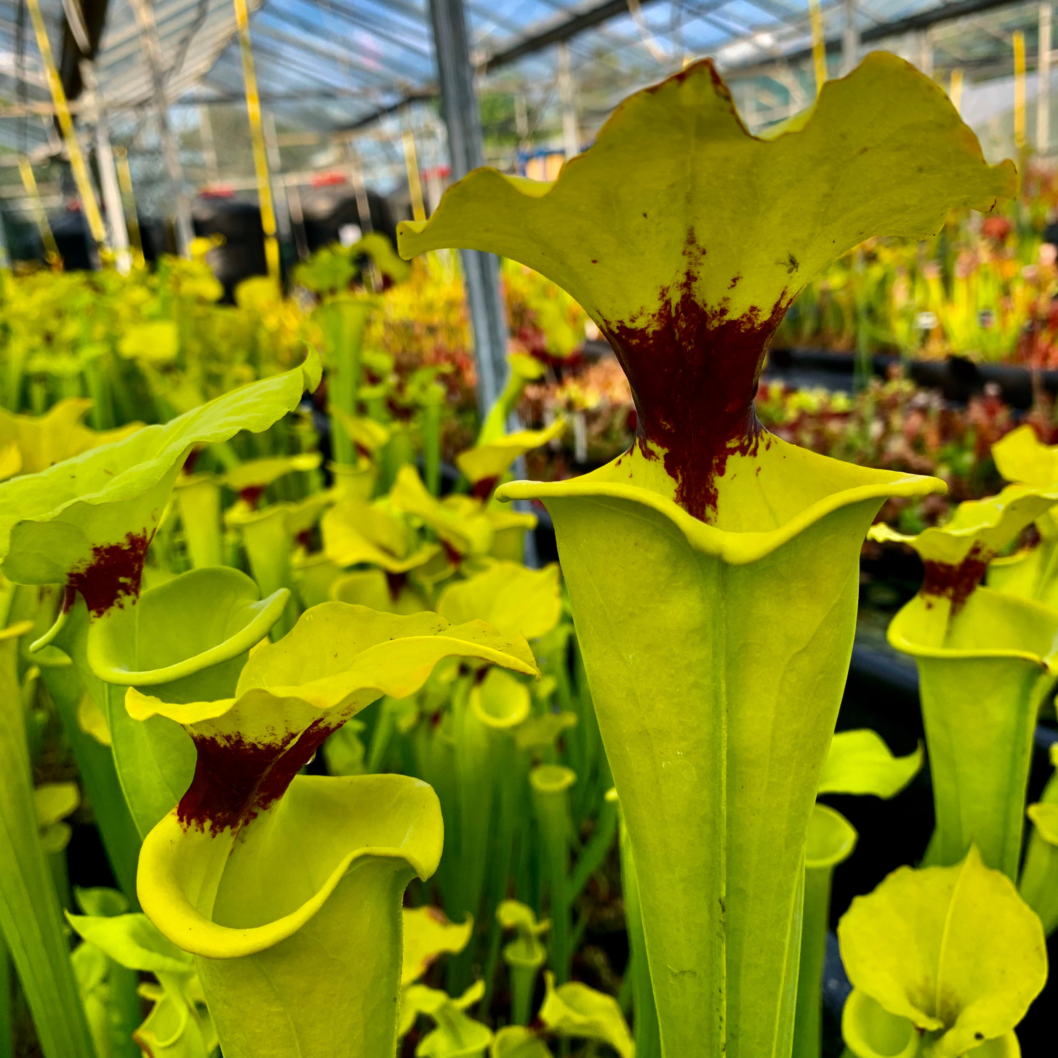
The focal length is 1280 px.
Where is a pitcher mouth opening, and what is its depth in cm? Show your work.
Position in the image: (741, 490)
Endpoints: (496, 496), (944, 490)
Size in the image = √((944 - 496)² + (496 - 490)²) = 448 px
Actual size ≈ 8.0 cm
Distance = focal length × actual size / size in the image = 1280 × 8.0 / 448 = 22.9 cm
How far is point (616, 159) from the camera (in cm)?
22.1
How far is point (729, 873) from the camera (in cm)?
23.1
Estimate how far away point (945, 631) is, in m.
0.252
